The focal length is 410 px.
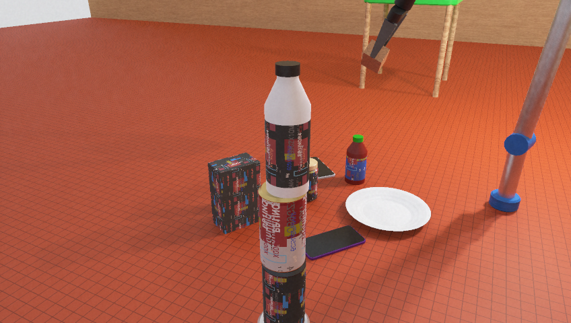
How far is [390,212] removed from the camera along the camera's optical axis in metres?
1.068

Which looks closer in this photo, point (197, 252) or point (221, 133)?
point (197, 252)

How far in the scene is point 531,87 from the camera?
95.4 centimetres

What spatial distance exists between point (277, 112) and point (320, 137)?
3.559 feet

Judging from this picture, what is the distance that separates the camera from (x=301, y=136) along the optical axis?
1.623ft

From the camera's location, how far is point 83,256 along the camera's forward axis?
2.987ft

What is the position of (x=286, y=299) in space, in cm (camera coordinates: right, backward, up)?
(0.1, -59.3, -20.1)

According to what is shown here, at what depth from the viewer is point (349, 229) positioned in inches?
39.05

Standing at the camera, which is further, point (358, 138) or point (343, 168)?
point (343, 168)

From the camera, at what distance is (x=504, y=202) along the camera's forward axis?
41.87 inches

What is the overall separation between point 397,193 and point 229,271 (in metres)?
0.529

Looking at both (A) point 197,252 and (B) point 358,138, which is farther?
(B) point 358,138

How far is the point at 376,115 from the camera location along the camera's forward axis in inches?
70.41

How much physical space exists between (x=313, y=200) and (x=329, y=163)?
259 mm

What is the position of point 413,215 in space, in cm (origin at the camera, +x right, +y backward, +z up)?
(33.1, -104.9, -14.0)

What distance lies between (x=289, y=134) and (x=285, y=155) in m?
0.028

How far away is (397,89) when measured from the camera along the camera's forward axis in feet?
7.150
